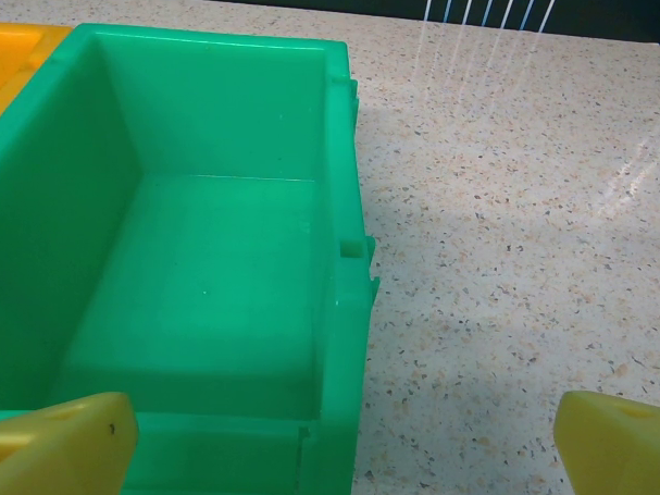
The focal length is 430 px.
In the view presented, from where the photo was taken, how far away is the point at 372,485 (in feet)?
0.486

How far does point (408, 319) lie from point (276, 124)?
0.122 meters

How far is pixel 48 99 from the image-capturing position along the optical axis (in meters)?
0.156

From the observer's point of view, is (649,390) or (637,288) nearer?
(649,390)

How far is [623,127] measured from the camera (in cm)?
30.8

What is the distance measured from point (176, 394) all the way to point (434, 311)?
4.56 inches

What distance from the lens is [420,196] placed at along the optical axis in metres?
0.247

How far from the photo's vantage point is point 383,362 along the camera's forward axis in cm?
17.9

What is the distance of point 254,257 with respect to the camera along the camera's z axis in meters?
0.210

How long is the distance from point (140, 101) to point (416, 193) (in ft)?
0.509

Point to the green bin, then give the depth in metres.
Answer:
(207, 285), 0.197 metres

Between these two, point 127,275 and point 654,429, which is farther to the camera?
point 127,275

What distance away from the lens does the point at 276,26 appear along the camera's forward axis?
381 millimetres

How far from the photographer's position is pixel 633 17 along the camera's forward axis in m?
0.401

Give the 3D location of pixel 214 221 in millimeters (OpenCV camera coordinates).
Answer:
(-60, -14, 223)

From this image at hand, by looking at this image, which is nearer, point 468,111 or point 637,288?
point 637,288

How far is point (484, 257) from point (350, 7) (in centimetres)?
31.2

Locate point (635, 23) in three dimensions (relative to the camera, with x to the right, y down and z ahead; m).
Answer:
(0.293, -0.215, 0.404)
